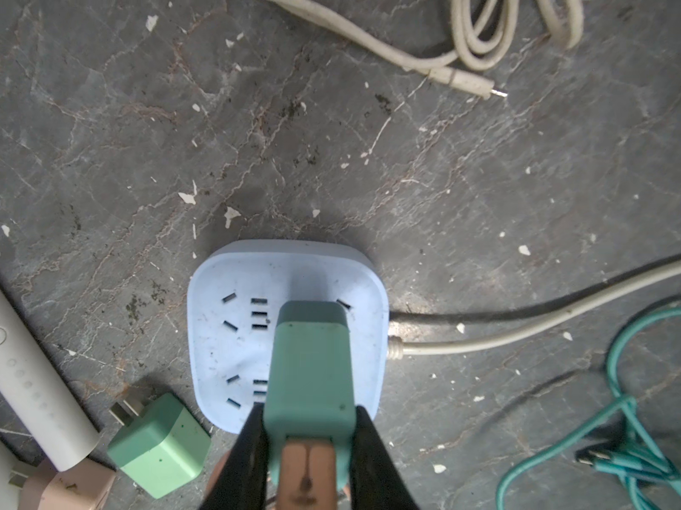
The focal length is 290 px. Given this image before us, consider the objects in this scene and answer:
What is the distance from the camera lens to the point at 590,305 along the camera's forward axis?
0.539 feet

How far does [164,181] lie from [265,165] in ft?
0.178

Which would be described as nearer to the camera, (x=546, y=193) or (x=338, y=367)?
(x=338, y=367)

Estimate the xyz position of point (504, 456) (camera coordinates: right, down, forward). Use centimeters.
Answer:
(10.5, 12.2, 19.6)

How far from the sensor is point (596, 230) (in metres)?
0.160

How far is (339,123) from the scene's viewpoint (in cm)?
13.9

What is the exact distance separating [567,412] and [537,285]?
0.273ft

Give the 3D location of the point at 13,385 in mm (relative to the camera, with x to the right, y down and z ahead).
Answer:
(-186, 69, 144)

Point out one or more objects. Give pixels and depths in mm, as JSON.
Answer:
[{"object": "blue power strip", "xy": [223, 353], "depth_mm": 135}, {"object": "teal adapter", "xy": [311, 353], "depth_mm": 96}]

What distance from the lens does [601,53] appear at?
0.139 meters

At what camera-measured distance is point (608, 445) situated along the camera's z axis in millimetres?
196

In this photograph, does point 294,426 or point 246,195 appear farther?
point 246,195

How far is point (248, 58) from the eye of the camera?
130 millimetres

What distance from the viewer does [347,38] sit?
0.425 ft

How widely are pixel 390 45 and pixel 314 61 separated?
3.4 centimetres

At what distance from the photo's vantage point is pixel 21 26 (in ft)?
0.394

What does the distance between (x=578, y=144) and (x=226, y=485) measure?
0.189 meters

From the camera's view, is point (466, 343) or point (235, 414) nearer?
point (235, 414)
